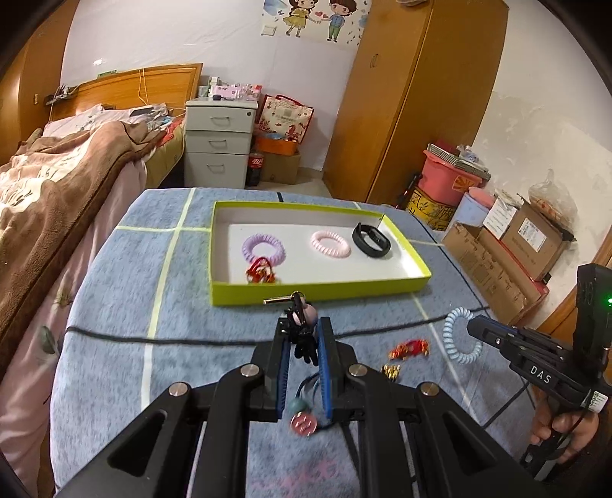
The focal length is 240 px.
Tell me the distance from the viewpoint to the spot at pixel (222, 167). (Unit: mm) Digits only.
1230
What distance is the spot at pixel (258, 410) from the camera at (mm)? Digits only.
61
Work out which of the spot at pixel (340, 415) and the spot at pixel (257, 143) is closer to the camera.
spot at pixel (340, 415)
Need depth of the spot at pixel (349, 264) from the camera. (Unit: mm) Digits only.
308
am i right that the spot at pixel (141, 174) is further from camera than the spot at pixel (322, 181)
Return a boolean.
false
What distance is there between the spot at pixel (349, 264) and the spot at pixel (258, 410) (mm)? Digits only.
262
